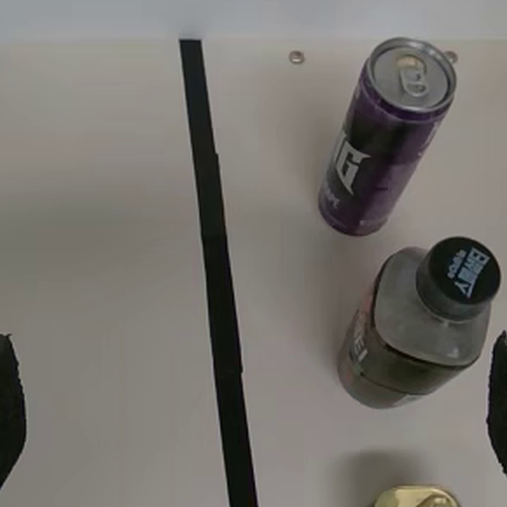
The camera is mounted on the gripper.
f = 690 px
Please work out how wide the black-capped bottle is.
2.7 inches
Range to the black-capped bottle?
14.4 inches
